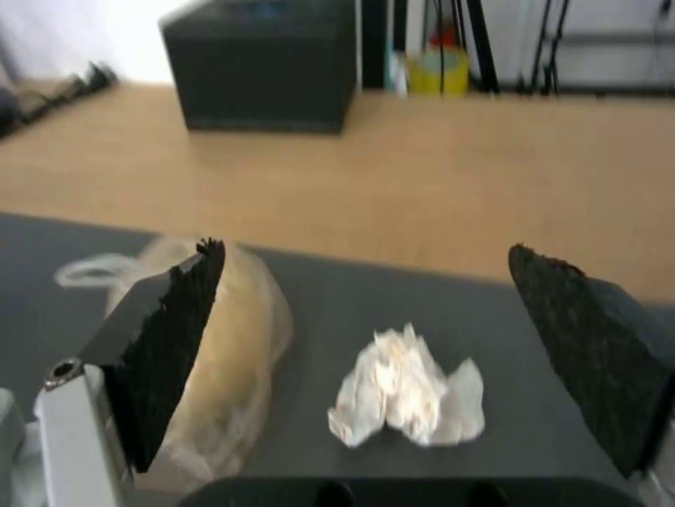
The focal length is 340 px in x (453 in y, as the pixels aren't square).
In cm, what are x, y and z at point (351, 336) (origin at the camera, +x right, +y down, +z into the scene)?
(0.9, 4.0, 22.7)

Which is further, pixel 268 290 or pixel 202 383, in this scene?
pixel 268 290

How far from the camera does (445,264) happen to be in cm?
26.7

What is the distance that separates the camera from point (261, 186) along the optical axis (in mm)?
343

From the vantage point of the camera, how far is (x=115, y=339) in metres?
0.077

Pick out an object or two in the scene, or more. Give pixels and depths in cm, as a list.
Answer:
- crumpled white tissue (408, 398): 17.3 cm

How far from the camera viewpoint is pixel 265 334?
0.204 metres

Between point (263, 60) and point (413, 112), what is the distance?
0.623ft

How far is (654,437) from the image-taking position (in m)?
0.071

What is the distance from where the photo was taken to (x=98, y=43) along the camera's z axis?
1.805 feet

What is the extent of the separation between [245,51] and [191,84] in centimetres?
8.5

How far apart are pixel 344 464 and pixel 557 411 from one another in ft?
0.399

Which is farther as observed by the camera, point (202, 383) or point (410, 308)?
point (410, 308)

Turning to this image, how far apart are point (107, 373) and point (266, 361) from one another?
0.132 m

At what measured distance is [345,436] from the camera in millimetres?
178

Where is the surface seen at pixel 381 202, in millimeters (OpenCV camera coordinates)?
(40, -37, 319)

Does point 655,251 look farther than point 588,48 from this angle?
No

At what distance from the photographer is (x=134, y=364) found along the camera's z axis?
0.245 feet
